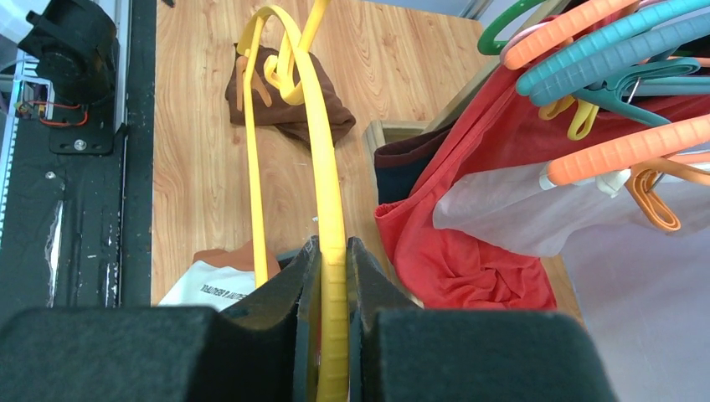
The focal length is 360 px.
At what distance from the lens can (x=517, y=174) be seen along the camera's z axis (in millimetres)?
298

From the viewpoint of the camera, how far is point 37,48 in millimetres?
386

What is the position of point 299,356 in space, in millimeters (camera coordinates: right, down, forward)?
(-11, 33, 76)

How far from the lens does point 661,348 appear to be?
1.794 ft

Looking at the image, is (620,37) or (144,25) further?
(144,25)

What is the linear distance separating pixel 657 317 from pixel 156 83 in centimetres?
85.3

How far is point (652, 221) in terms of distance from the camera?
0.195 metres

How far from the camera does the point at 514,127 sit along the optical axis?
0.314m

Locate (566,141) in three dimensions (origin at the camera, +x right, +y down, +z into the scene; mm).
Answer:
(165, -44, 275)

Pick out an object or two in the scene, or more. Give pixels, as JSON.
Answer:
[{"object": "large red cloth", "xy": [469, 243]}, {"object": "yellow hanger", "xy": [322, 167]}]

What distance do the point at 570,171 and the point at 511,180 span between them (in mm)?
108

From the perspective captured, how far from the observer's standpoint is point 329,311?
0.363ft

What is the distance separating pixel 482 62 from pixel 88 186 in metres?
0.802

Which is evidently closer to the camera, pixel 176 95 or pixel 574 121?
pixel 574 121

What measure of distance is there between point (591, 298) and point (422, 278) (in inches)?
14.79

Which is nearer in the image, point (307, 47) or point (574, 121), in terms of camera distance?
point (307, 47)

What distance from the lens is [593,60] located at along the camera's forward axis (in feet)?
0.633

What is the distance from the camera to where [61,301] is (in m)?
0.414
